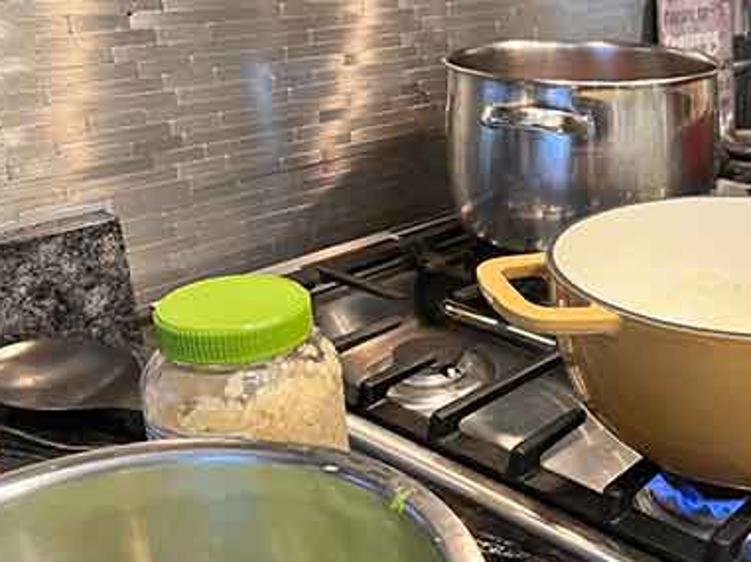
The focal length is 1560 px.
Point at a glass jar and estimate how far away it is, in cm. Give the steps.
Pixel: (243, 365)
Edge pixels: (154, 338), (343, 395)
Apparent size = √((343 - 154)² + (395 - 338)²) = 197 px
True size ≈ 10.9 cm
Distance = focal length · true size / apparent size = 1560 · 10.9 / 197 = 86.3 cm
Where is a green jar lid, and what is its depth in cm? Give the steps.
Pixel: (233, 320)
Edge pixels: (154, 328), (310, 310)
Apparent size = √((310 - 154)² + (328 - 310)²) = 157 px
True size ≈ 8.4 cm
Distance = focal length · true size / apparent size = 1560 · 8.4 / 157 = 83.5 cm
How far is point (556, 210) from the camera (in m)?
1.22
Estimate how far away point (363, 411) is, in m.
1.02
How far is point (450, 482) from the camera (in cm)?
95.6
